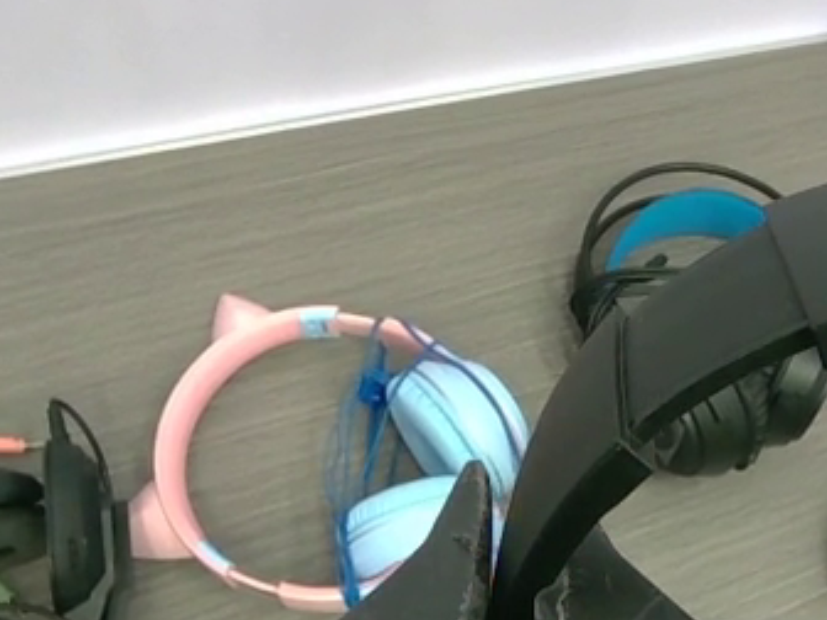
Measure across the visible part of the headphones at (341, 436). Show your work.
Actual span ≈ 17.3 cm
Edges: (285, 603), (380, 321)
Apparent span = sqrt((380 - 285)^2 + (603 - 321)^2) = 298 px
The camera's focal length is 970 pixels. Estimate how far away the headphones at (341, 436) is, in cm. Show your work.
Depth = focal length * actual span / apparent span = 970 * 17.3 / 298 = 56.3 cm
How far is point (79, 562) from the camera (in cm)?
47.2
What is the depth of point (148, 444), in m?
0.560
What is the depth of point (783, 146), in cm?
76.6
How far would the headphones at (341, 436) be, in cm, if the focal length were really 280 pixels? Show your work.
Depth = focal length * actual span / apparent span = 280 * 17.3 / 298 = 16.3 cm
